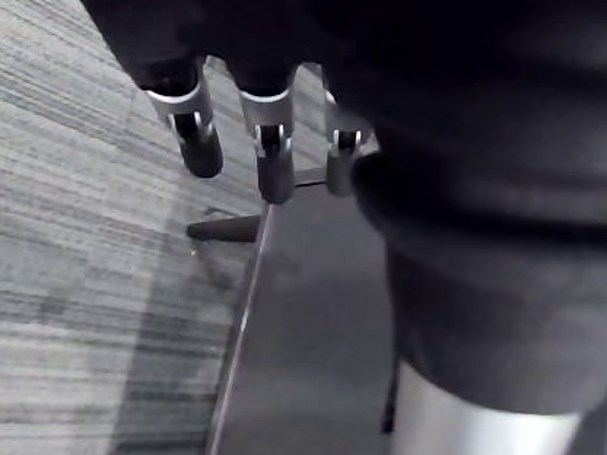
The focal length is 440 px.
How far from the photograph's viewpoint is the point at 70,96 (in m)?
0.59

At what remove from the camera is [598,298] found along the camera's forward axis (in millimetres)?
66

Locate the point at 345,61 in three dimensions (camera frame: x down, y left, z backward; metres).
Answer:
(-0.027, -0.007, -0.072)

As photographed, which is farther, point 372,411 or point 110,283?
point 110,283

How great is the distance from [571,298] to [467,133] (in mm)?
32

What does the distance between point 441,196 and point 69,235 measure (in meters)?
0.61

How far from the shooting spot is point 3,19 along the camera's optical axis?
0.56 m

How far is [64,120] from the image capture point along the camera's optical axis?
0.59 metres

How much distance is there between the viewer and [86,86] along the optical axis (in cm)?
60.0

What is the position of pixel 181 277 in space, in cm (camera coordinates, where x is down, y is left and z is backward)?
(7.7, 18.3, -67.6)

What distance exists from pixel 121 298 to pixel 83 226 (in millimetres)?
109

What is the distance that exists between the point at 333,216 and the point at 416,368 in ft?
1.04

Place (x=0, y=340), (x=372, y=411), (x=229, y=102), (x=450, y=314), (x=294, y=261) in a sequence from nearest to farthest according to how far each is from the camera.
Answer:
(x=450, y=314), (x=372, y=411), (x=294, y=261), (x=0, y=340), (x=229, y=102)

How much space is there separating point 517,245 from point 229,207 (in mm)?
674

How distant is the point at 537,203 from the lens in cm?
6.3

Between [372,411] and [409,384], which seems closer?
[409,384]

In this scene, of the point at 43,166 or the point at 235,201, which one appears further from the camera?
the point at 235,201

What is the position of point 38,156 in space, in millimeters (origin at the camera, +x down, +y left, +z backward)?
(-86, 325, -569)

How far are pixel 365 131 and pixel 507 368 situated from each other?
0.10 meters

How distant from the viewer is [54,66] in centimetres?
58.2

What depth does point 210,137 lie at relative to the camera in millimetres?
170

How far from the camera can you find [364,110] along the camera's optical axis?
7.3cm

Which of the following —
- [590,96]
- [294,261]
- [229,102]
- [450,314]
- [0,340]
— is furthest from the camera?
[229,102]
